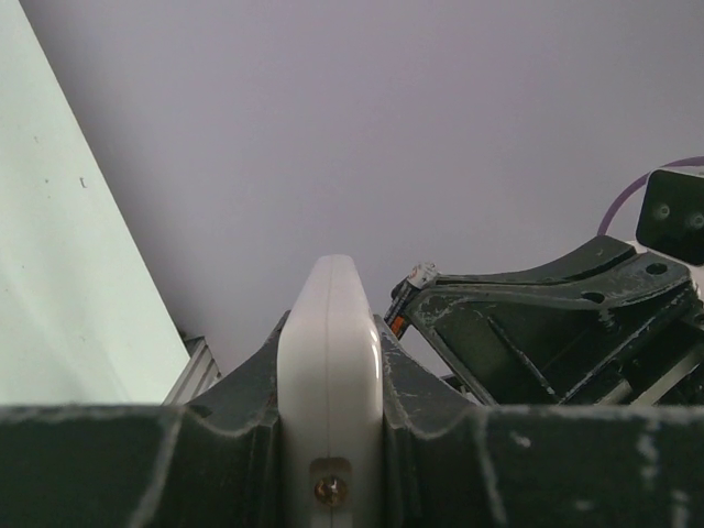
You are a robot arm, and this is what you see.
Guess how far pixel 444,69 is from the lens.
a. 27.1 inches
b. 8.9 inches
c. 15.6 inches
a
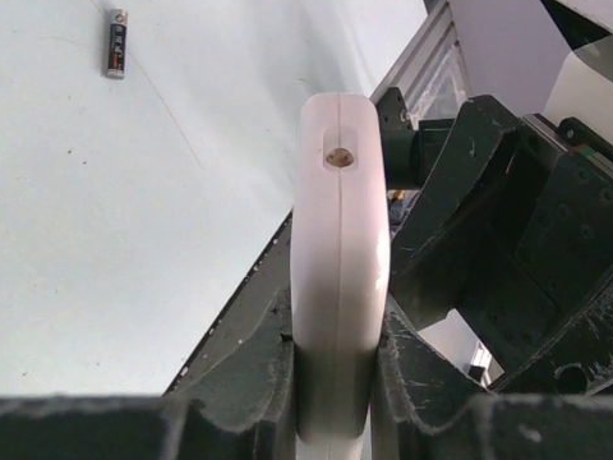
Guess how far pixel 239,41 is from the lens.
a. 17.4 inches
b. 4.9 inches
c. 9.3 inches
a
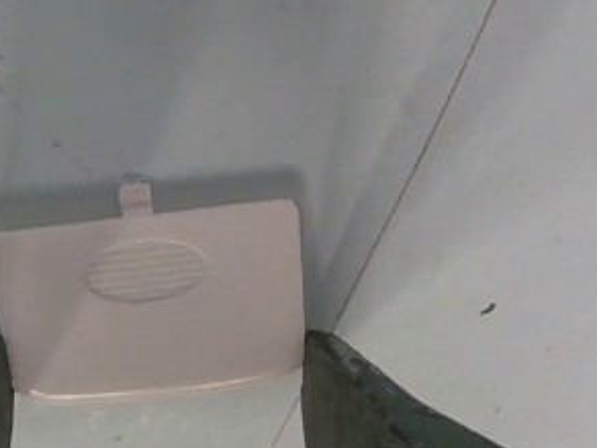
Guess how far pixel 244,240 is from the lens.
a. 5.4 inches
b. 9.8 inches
a
